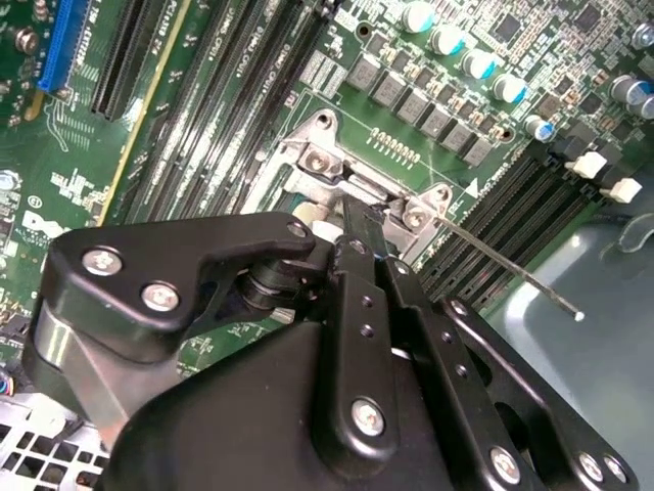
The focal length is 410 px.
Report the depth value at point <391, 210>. roughly 16.5 centimeters
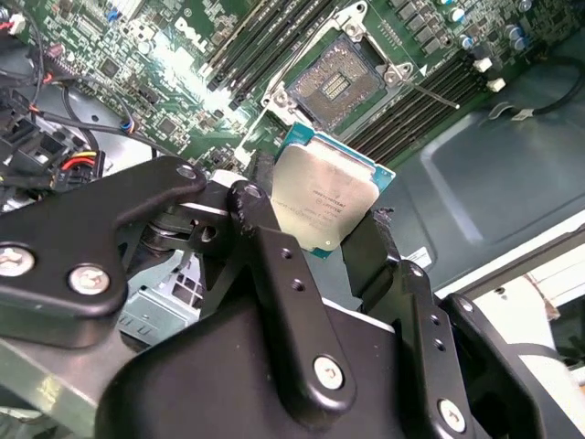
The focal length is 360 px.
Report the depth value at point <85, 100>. roughly 30.3 centimeters
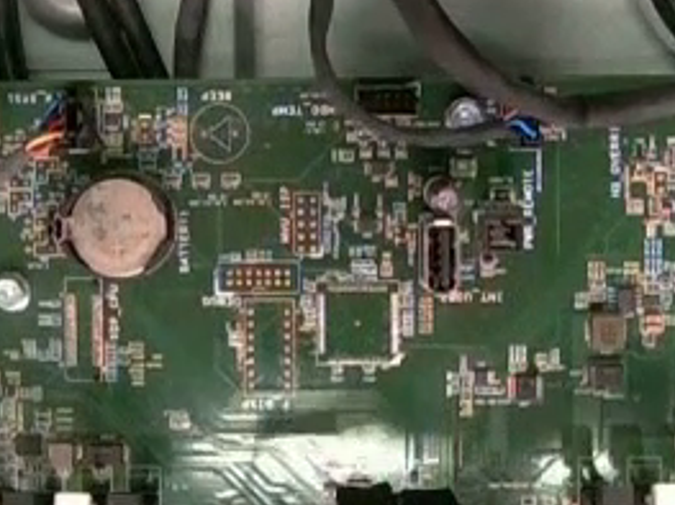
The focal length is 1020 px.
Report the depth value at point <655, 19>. roughly 21.7 centimeters
